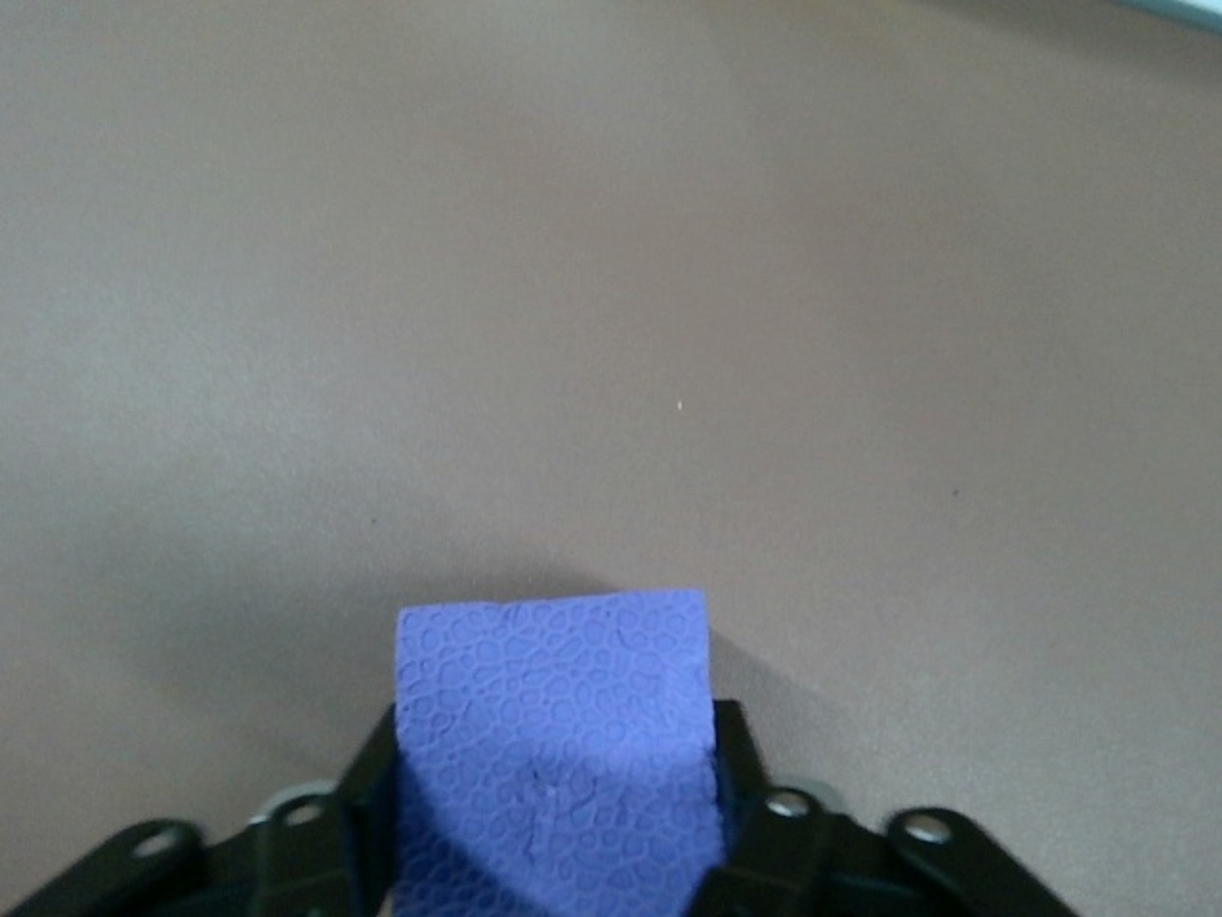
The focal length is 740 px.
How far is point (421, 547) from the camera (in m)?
0.205
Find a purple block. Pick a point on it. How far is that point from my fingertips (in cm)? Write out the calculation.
Where the fingertips would meet: pixel (567, 730), depth ≈ 16.4 cm
Purple block: pixel (558, 784), depth ≈ 13.0 cm
Forward = object depth − fingertip depth = 13.0 − 16.4 = -3.4 cm
Right of the fingertips ≈ 0.1 cm
Down from the fingertips ≈ -0.3 cm
Distance = √(forward² + right² + down²) = √((-3.4)² + 0.1² + (-0.3)²) = 3.4 cm
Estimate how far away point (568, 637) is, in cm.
13.8
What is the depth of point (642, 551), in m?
0.202
